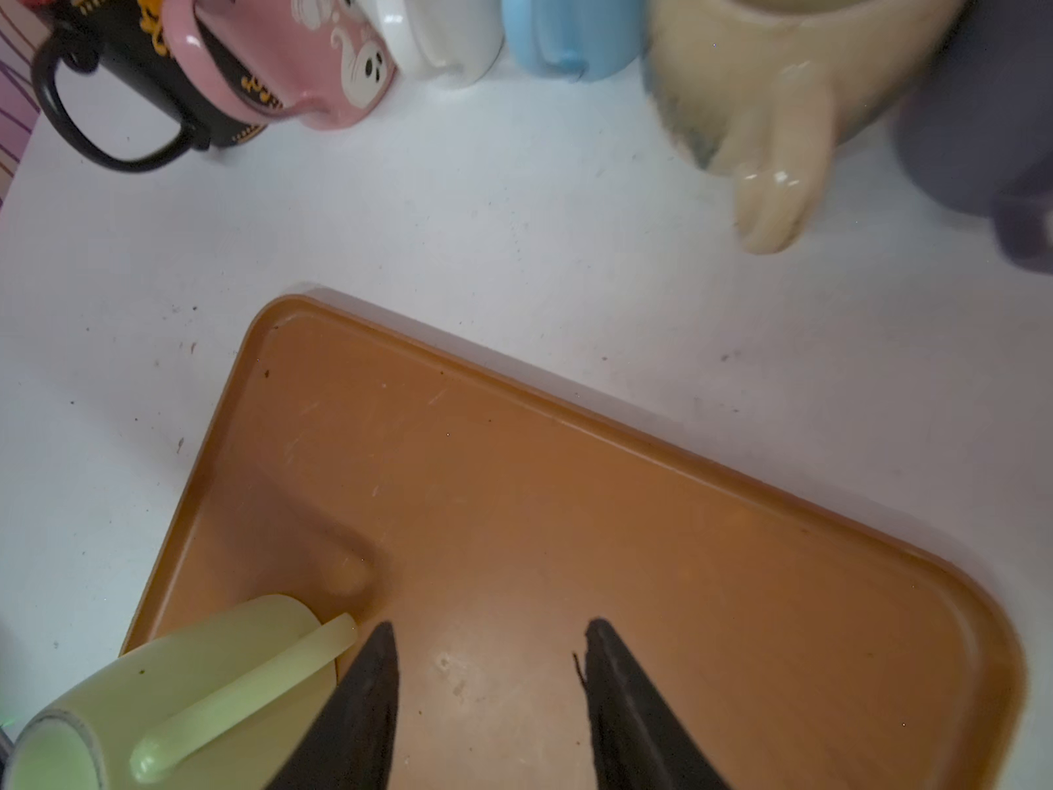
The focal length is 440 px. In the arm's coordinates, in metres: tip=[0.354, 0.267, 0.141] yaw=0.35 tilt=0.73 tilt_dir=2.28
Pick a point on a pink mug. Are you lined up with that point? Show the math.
Pink mug: at (309, 45)
Where the gripper would land, going straight down: (567, 564)
Offset right in the picture ≈ -0.124 m
Offset up in the picture ≈ 0.251 m
Picture right, in the arm's axes = (cos(yaw), sin(yaw)) = (cos(0.35), sin(0.35)) = (0.939, 0.343)
Picture up, in the arm's axes = (-sin(yaw), cos(yaw)) = (-0.343, 0.939)
Move = offset right × picture right + offset up × picture up = -0.124 × (0.939, 0.343) + 0.251 × (-0.343, 0.939) = (-0.203, 0.193) m
Goal = tip + move = (0.354, 0.267) + (-0.203, 0.193) = (0.151, 0.460) m
Distance to move = √((-0.203)² + 0.193²) = 0.280 m
Lined up (within 0.02 m)? 0.280 ≥ 0.02, so no
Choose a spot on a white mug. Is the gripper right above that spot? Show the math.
White mug: at (441, 37)
Where the gripper would land, going straight down: (567, 564)
Offset right in the picture ≈ -0.049 m
Offset up in the picture ≈ 0.237 m
Picture right, in the arm's axes = (cos(yaw), sin(yaw)) = (cos(0.35), sin(0.35)) = (0.939, 0.343)
Picture up, in the arm's axes = (-sin(yaw), cos(yaw)) = (-0.343, 0.939)
Move = offset right × picture right + offset up × picture up = -0.049 × (0.939, 0.343) + 0.237 × (-0.343, 0.939) = (-0.127, 0.206) m
Goal = tip + move = (0.354, 0.267) + (-0.127, 0.206) = (0.227, 0.473) m
Distance to move = √((-0.127)² + 0.206²) = 0.242 m
Lined up (within 0.02 m)? 0.242 ≥ 0.02, so no
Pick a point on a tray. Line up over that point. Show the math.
Tray: at (401, 489)
Where the gripper would land, going straight down: (567, 564)
Offset right in the picture ≈ -0.091 m
Offset up in the picture ≈ 0.032 m
Picture right, in the arm's axes = (cos(yaw), sin(yaw)) = (cos(0.35), sin(0.35)) = (0.939, 0.343)
Picture up, in the arm's axes = (-sin(yaw), cos(yaw)) = (-0.343, 0.939)
Move = offset right × picture right + offset up × picture up = -0.091 × (0.939, 0.343) + 0.032 × (-0.343, 0.939) = (-0.096, -0.001) m
Goal = tip + move = (0.354, 0.267) + (-0.096, -0.001) = (0.258, 0.266) m
Distance to move = √((-0.096)² + (-0.001)²) = 0.096 m
Lined up to begin with (within 0.02 m)? 0.096 ≥ 0.02, so no
